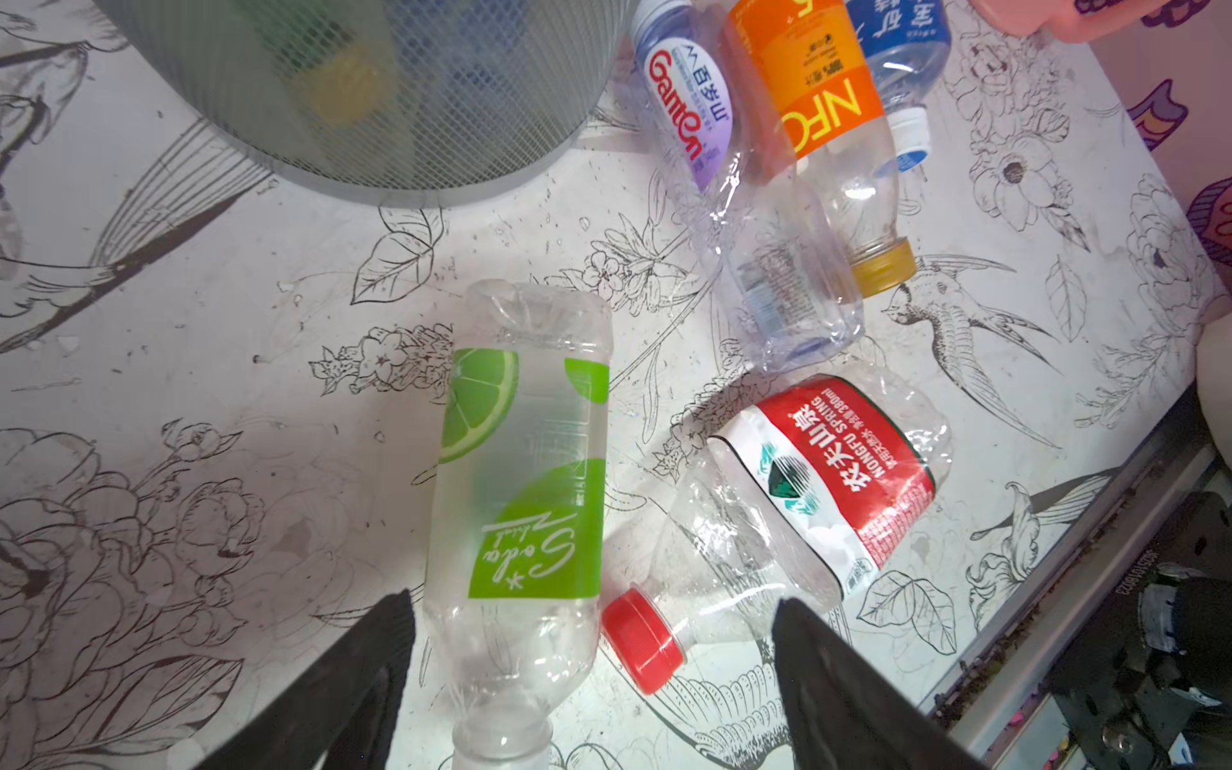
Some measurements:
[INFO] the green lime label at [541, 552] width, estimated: 38 mm.
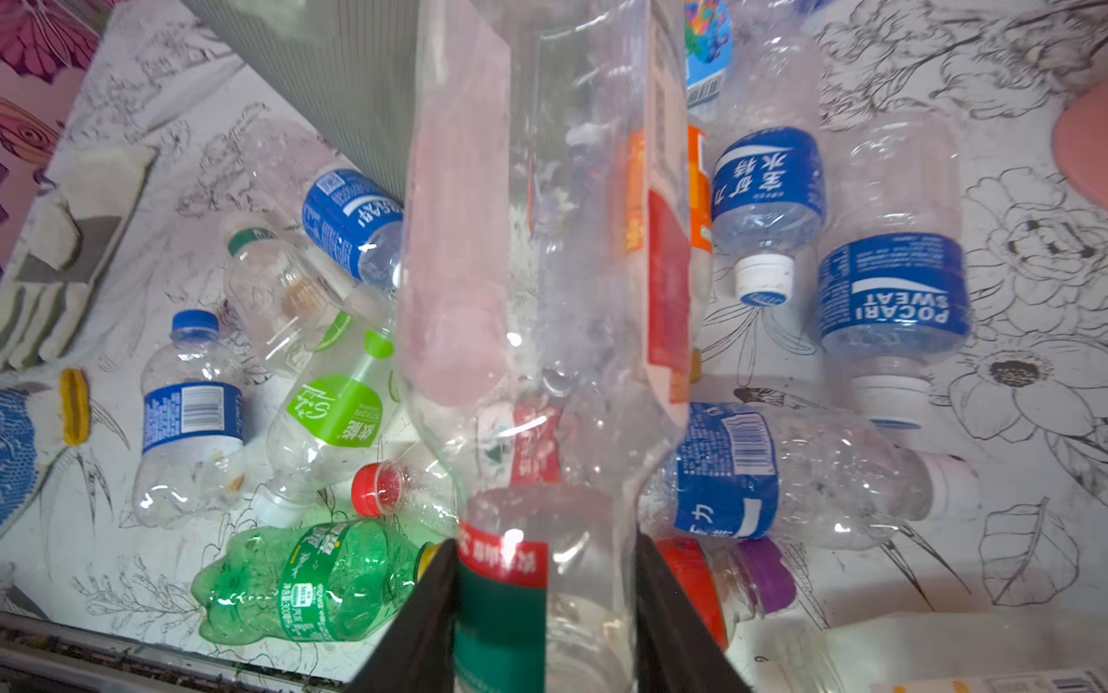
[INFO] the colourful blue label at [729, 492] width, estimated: 47 mm.
